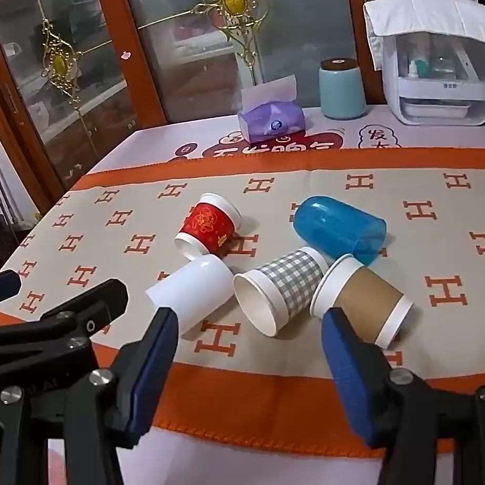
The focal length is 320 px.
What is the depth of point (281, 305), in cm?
29.1
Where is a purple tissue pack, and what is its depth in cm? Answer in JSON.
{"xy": [273, 118], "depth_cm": 66.6}
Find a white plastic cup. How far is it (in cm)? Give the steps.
Position in the image: (197, 289)
Edges: (178, 269), (211, 312)
Size in pixels = √((211 - 178)² + (312 - 269)²) = 54 px
Actual size ≈ 6.0 cm
Depth = focal length × actual size / size in pixels = 320 × 6.0 / 54 = 35.6 cm
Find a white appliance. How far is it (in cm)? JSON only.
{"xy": [430, 42], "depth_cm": 50.6}
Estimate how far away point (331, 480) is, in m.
0.198
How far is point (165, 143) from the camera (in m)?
0.813
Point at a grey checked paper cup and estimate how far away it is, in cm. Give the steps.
Position in the image: (278, 289)
Edges: (273, 261), (296, 314)
Size in pixels = √((296 - 273)² + (314 - 261)²) = 58 px
Actual size ≈ 5.7 cm
Depth = focal length × actual size / size in pixels = 320 × 5.7 / 58 = 31.4 cm
